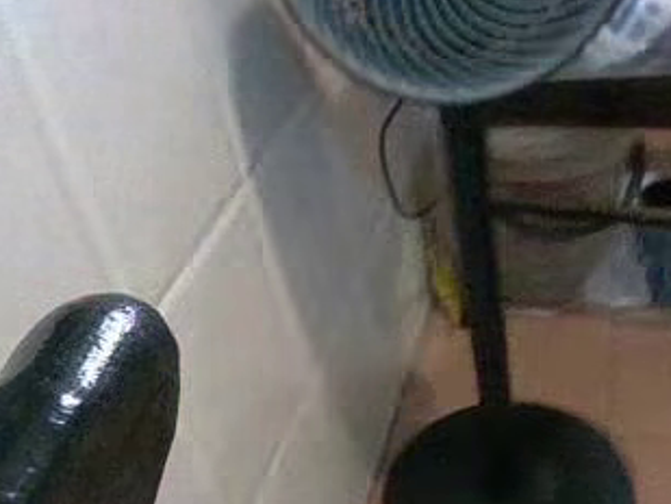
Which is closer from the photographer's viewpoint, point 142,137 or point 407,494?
point 142,137

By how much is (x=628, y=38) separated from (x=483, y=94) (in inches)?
13.33

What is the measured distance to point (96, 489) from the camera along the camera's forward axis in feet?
0.258

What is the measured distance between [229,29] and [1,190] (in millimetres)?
274

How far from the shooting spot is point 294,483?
800mm

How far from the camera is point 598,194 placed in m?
1.082

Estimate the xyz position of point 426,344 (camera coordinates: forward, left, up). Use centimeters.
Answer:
(119.4, -12.4, -12.5)

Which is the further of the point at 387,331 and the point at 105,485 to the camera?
the point at 387,331

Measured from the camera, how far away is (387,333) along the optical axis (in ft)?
3.439

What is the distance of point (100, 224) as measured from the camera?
0.527m

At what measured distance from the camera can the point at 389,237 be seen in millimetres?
1047

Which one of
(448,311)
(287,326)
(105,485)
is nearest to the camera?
(105,485)

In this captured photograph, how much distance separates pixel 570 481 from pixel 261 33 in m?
0.570

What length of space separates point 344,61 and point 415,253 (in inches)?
22.38

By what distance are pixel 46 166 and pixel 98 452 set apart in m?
0.428

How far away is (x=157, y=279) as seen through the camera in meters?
0.583

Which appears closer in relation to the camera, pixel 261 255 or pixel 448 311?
pixel 261 255

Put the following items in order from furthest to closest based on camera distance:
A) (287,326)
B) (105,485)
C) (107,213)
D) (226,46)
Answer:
(287,326) > (226,46) > (107,213) > (105,485)

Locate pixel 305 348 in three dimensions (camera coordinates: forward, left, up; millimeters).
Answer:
(815, 27, -88)

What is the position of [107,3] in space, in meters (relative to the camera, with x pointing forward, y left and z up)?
(0.534, 0.131, 0.143)

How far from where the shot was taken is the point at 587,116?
929mm

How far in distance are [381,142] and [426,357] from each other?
32.4 cm

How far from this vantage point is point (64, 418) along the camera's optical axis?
7.5 cm
